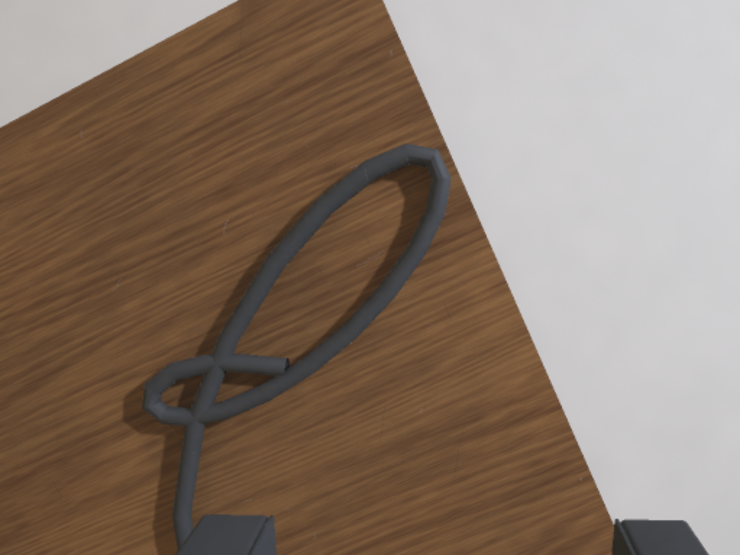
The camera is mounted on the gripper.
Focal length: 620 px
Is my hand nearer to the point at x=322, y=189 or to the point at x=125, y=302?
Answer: point at x=322, y=189
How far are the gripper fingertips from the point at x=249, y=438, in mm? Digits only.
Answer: 117
